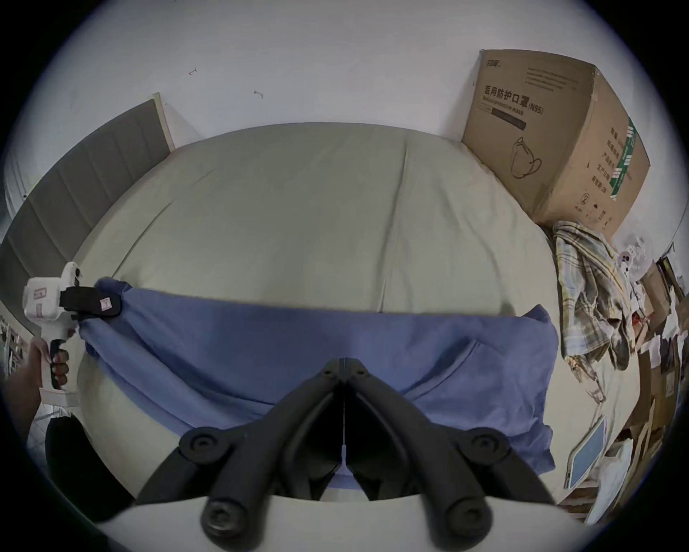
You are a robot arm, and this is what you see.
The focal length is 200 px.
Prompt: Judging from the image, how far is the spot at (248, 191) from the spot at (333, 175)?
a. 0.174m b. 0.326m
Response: a

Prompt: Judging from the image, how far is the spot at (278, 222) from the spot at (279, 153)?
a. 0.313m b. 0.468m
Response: a

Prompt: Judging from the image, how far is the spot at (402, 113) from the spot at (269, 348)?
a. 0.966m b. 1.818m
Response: a

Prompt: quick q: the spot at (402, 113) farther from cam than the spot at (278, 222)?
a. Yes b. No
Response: a

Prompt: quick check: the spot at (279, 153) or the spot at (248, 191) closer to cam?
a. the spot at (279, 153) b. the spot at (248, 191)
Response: b

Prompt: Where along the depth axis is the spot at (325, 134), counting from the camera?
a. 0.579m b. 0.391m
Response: a

